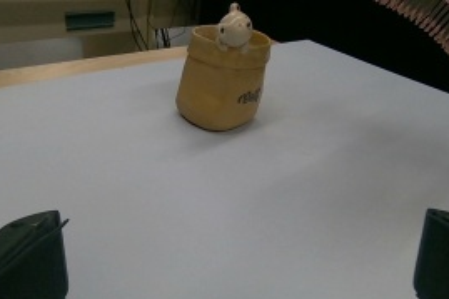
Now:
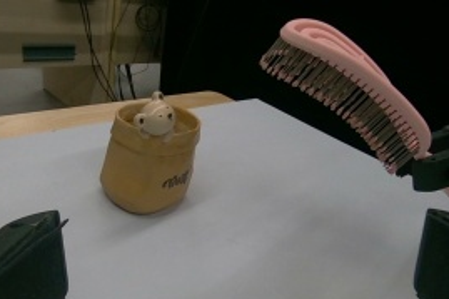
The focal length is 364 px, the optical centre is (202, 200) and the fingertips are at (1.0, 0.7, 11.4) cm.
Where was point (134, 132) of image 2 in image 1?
[212, 46]
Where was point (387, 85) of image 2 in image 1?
out of view
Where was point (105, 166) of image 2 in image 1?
[182, 87]
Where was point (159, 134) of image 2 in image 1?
[237, 45]
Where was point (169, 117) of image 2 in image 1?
[247, 27]
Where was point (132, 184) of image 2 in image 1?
[210, 100]
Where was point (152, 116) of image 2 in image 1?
[232, 25]
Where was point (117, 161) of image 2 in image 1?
[194, 79]
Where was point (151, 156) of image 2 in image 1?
[228, 69]
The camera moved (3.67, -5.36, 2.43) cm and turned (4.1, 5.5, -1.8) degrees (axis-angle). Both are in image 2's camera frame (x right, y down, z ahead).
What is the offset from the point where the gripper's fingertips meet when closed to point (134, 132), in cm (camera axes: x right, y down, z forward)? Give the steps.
Match in image 1: (212, 46)
Lens distortion: small
With the camera's turn undone = (212, 46) rotated by (-4.1, -5.5, 1.8) degrees = (182, 76)
Disparity in y = 76 − 132 = -56 px
Pixels from centre = 76 − 200 = -124 px
Depth = (focal length × move down − pixels from centre × move ahead) ÷ disparity = (364 × (-5.36) − (-124) × 2.43) ÷ (-56) = (-1951.04 − (-301.32)) ÷ (-56) = -1649.72 ÷ (-56) = 29.5 cm
Right of the camera = (x − centre x) × depth ÷ focal length = (134 − 202) × 29.5 ÷ 364 = -5.5 cm
Down from the camera = (y − centre y) × depth ÷ focal length = (132 − 200) × 29.5 ÷ 364 = -5.5 cm
Offset = (right, down, depth) − fingertips = (-5.5, -5.5, 29.5) − (1.0, 0.7, 11.4) = (-6.5, -6.2, 18.1) cm
Between the fingers? no
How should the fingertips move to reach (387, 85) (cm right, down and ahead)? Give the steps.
Match in image 1: out of view, so can't triangulate
Estimated depth ≈ 20.6 cm
Right of the camera ≈ 10.6 cm
Down from the camera ≈ -6.6 cm
Offset = (right, down, depth) − fingertips = (10.6, -6.6, 20.6) − (1.0, 0.7, 11.4) = (9.6, -7.3, 9.2) cm
Between the fingers? no
